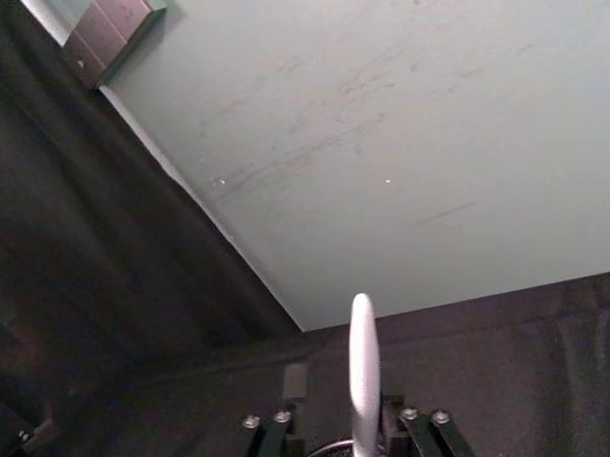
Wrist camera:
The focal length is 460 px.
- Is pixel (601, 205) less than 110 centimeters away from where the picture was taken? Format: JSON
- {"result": true}
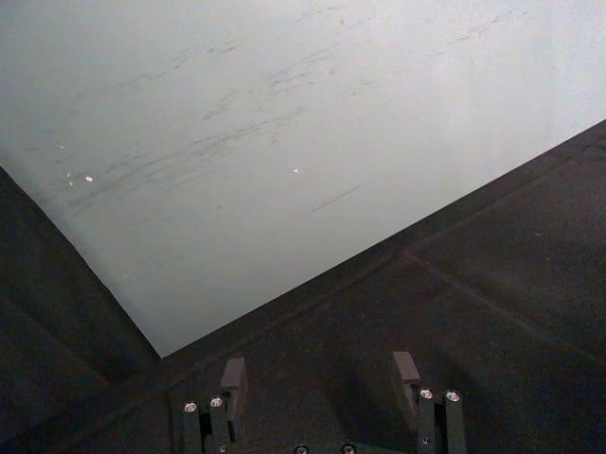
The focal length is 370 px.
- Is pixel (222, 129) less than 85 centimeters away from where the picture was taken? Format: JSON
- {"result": true}
